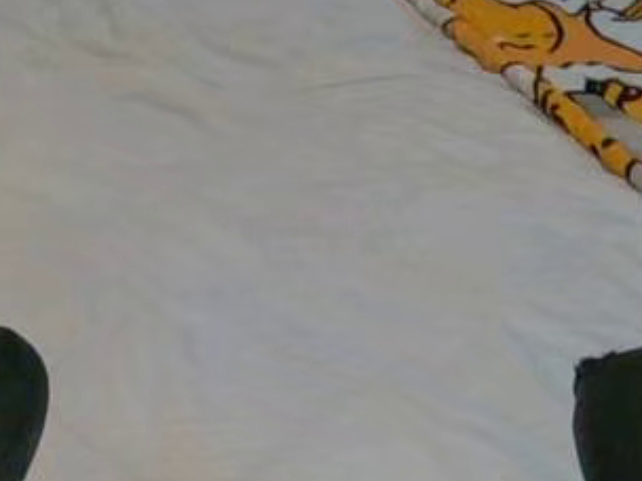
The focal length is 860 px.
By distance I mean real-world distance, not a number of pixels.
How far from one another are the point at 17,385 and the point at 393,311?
361 mm

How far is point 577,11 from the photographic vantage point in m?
0.83

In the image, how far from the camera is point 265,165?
1.855 ft

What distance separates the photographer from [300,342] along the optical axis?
41.3cm

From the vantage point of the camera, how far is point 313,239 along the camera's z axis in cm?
49.5

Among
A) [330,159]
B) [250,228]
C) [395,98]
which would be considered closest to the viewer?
[250,228]

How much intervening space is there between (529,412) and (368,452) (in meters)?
0.08

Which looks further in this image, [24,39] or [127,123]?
[24,39]

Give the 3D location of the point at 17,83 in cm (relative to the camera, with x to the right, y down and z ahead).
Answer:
(-23.2, -12.0, 65.1)

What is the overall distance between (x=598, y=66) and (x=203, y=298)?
0.43 meters

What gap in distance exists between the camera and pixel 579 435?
0.10 metres

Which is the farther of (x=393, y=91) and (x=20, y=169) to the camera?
(x=393, y=91)

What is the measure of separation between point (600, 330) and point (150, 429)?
23.1 centimetres

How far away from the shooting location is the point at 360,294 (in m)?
0.45

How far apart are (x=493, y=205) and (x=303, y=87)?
0.668ft

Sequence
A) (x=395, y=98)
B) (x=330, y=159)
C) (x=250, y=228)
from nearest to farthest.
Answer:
(x=250, y=228)
(x=330, y=159)
(x=395, y=98)

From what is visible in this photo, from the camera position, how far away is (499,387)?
0.40m

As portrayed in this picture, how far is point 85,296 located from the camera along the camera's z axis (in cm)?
43.4

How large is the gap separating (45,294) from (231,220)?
0.12 m

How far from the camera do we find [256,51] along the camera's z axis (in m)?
0.73

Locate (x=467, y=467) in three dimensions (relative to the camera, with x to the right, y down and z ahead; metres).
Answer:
(0.060, 0.094, 0.355)

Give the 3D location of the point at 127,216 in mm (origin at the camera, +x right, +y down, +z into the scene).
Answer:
(-114, -14, 503)

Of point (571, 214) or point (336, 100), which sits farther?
point (336, 100)
